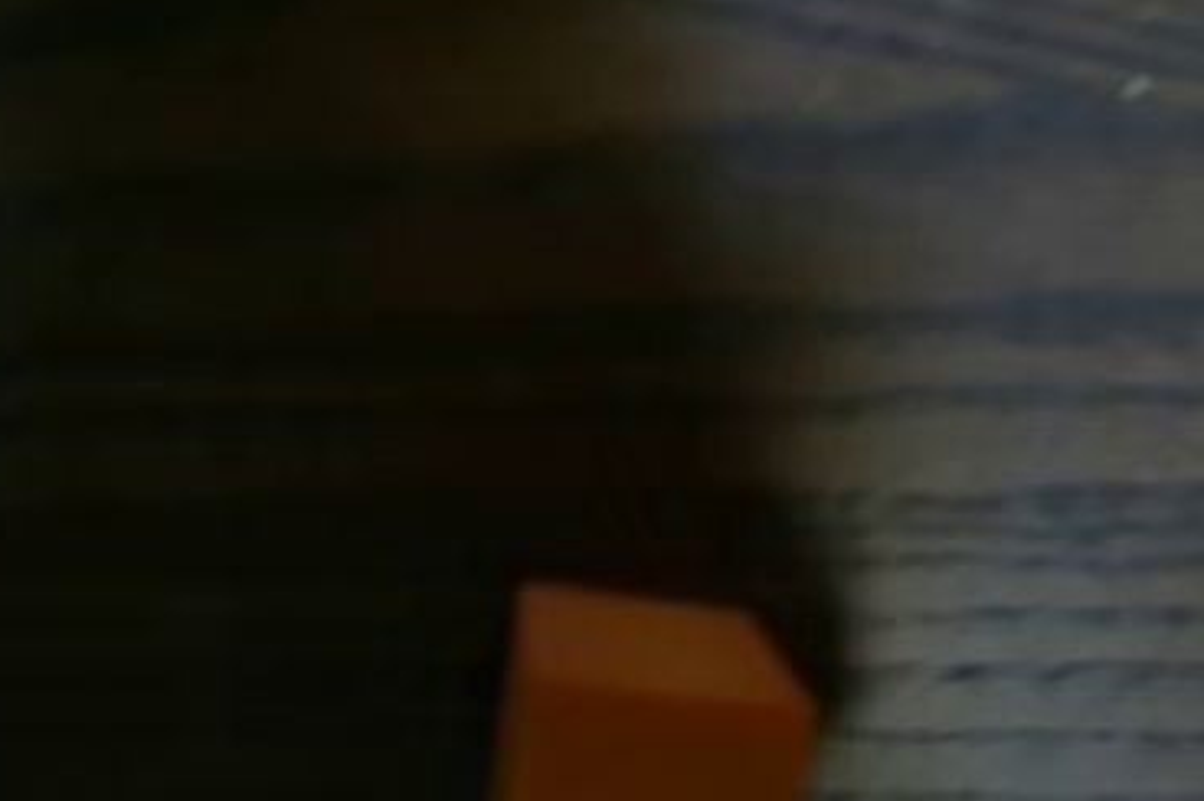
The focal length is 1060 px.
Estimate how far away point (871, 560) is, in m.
0.118
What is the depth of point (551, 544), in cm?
11.5
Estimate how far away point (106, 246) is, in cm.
10.5
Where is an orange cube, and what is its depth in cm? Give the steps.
Location: (659, 711)
Opposite edges: (502, 753), (801, 786)
Size in pixels = √((801 - 502)² + (786 - 753)²) = 301 px
Physical size ≈ 2.7 cm
Distance = focal length × physical size / size in pixels = 1060 × 2.7 / 301 = 9.5 cm
